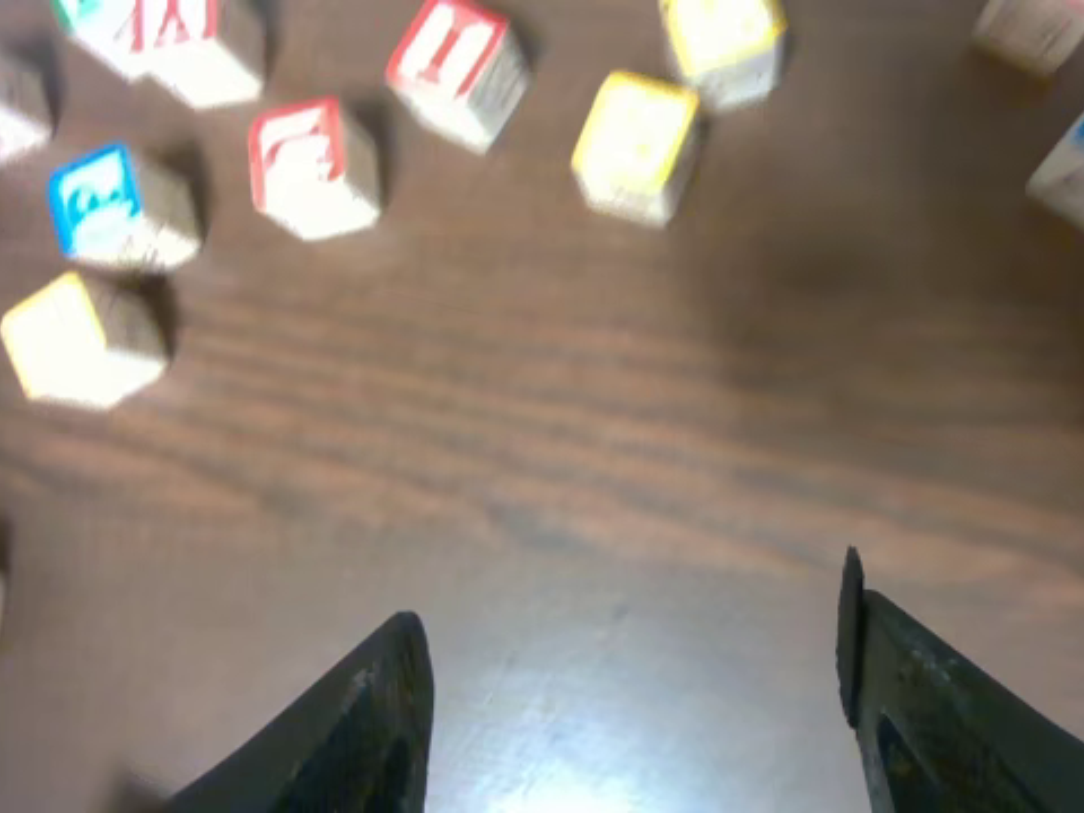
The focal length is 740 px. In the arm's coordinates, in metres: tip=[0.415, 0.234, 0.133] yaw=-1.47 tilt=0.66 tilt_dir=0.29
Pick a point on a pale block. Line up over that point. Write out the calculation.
Pale block: pixel (123, 211)
Where the gripper would land: (682, 609)
Offset right in the picture ≈ -0.182 m
Offset up in the picture ≈ 0.126 m
Picture right, in the arm's axes = (cos(yaw), sin(yaw)) = (cos(-1.47), sin(-1.47)) = (0.101, -0.995)
Picture up, in the arm's axes = (-sin(yaw), cos(yaw)) = (0.995, 0.101)
Move = offset right × picture right + offset up × picture up = -0.182 × (0.101, -0.995) + 0.126 × (0.995, 0.101) = (0.107, 0.194) m
Goal = tip + move = (0.415, 0.234) + (0.107, 0.194) = (0.522, 0.428) m
Distance to move = √(0.107² + 0.194²) = 0.222 m
Already lined up (within 0.02 m)? 0.222 ≥ 0.02, so no
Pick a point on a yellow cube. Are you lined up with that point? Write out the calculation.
Yellow cube: pixel (635, 154)
Where the gripper would land: (682, 609)
Offset right in the picture ≈ -0.011 m
Offset up in the picture ≈ 0.134 m
Picture right, in the arm's axes = (cos(yaw), sin(yaw)) = (cos(-1.47), sin(-1.47)) = (0.101, -0.995)
Picture up, in the arm's axes = (-sin(yaw), cos(yaw)) = (0.995, 0.101)
Move = offset right × picture right + offset up × picture up = -0.011 × (0.101, -0.995) + 0.134 × (0.995, 0.101) = (0.132, 0.024) m
Goal = tip + move = (0.415, 0.234) + (0.132, 0.024) = (0.547, 0.258) m
Distance to move = √(0.132² + 0.024²) = 0.134 m
Lined up (within 0.02 m)? 0.134 ≥ 0.02, so no
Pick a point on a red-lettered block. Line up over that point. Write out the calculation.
Red-lettered block: pixel (459, 66)
Where the gripper would land: (682, 609)
Offset right in the picture ≈ -0.067 m
Offset up in the picture ≈ 0.168 m
Picture right, in the arm's axes = (cos(yaw), sin(yaw)) = (cos(-1.47), sin(-1.47)) = (0.101, -0.995)
Picture up, in the arm's axes = (-sin(yaw), cos(yaw)) = (0.995, 0.101)
Move = offset right × picture right + offset up × picture up = -0.067 × (0.101, -0.995) + 0.168 × (0.995, 0.101) = (0.160, 0.084) m
Goal = tip + move = (0.415, 0.234) + (0.160, 0.084) = (0.575, 0.318) m
Distance to move = √(0.160² + 0.084²) = 0.181 m
Already lined up (within 0.02 m)? 0.181 ≥ 0.02, so no
